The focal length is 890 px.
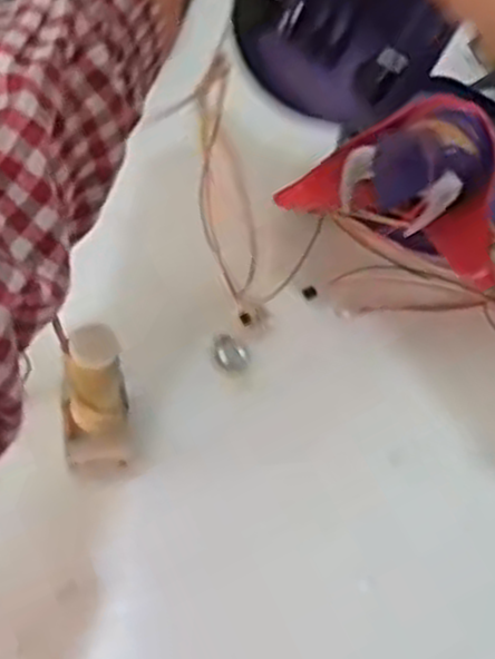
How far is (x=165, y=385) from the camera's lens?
0.459 m

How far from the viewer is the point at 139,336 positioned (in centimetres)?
47.1

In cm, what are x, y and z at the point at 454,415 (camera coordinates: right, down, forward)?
(10.7, 4.5, 48.2)

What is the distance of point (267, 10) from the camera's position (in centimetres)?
41.7

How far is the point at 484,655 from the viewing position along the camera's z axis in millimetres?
428

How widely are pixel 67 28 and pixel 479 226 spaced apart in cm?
27.6

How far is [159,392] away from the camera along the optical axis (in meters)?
0.457

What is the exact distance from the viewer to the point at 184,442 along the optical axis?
0.449 m

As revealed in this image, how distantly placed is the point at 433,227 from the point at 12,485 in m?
0.251

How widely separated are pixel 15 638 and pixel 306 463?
16.2cm

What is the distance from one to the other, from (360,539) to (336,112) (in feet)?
0.674

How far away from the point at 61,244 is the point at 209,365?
22.4cm

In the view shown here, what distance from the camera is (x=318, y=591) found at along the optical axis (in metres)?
0.434

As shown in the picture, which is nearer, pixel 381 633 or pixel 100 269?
pixel 381 633

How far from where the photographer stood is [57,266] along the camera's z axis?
0.250m

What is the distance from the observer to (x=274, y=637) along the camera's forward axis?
421 millimetres

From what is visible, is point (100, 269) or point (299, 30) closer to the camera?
point (299, 30)

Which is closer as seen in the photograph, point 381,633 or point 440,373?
point 381,633

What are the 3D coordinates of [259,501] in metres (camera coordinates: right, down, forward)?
(0.005, 0.085, 0.447)

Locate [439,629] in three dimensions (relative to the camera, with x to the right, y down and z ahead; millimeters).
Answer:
(88, 139, 433)
